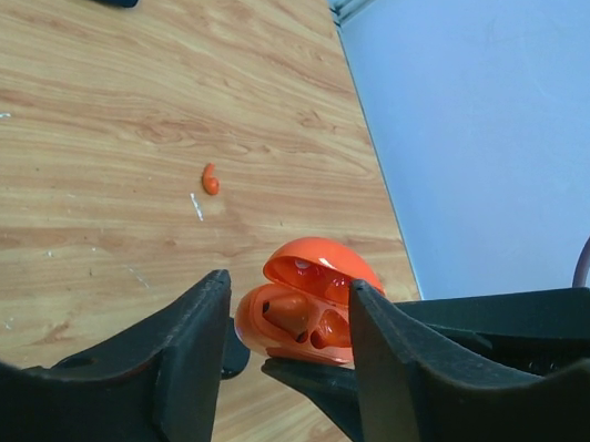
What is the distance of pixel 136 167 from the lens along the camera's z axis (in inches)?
13.72

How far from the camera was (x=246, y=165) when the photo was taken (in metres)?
0.452

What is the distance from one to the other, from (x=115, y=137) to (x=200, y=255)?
0.116m

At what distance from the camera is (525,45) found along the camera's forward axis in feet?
2.118

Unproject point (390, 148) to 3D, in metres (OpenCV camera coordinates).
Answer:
(0.172, -0.129, 0.787)

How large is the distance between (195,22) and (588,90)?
523mm

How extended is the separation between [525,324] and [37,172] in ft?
0.978

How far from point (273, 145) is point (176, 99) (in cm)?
12.8

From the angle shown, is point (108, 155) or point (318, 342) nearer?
point (318, 342)

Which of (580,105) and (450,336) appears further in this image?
(580,105)

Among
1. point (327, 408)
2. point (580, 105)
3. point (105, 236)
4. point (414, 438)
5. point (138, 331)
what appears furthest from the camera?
point (580, 105)

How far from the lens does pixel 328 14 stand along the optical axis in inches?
29.73

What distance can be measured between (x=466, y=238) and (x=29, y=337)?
622mm

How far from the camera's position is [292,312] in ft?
0.482

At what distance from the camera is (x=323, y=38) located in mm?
702

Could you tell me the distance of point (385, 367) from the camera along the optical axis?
3.53 inches

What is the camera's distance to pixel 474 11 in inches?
27.39

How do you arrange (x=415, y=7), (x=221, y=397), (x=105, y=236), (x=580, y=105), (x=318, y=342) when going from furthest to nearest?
(x=415, y=7)
(x=580, y=105)
(x=221, y=397)
(x=105, y=236)
(x=318, y=342)

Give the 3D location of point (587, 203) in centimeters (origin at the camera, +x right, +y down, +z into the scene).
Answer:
(39.8, -2.4, 59.0)

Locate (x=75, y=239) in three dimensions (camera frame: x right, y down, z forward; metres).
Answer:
(-0.149, 0.013, 0.291)

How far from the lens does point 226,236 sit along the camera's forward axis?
15.61 inches

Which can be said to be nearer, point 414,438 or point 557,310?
point 414,438

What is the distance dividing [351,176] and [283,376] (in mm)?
470
